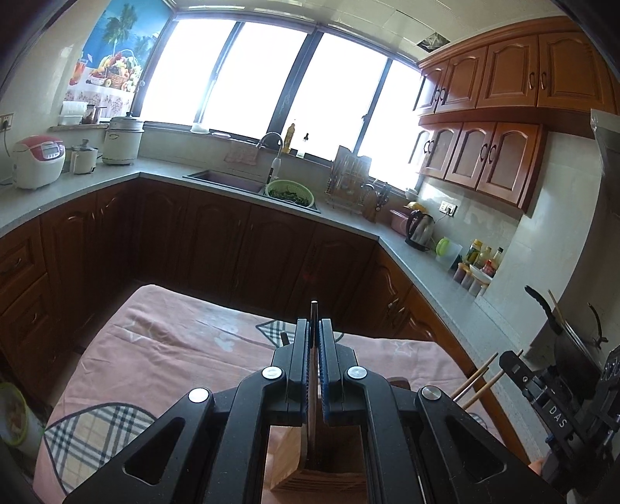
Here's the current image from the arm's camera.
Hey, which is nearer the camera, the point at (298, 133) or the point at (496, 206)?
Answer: the point at (496, 206)
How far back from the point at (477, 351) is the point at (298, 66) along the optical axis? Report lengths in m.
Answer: approximately 1.00m
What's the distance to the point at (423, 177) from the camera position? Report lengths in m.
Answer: approximately 1.80m
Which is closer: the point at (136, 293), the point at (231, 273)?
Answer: the point at (136, 293)
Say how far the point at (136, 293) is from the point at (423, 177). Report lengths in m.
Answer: approximately 2.08m
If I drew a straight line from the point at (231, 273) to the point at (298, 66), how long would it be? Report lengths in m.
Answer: approximately 1.78m
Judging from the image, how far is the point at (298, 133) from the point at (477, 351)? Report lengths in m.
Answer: approximately 1.94m
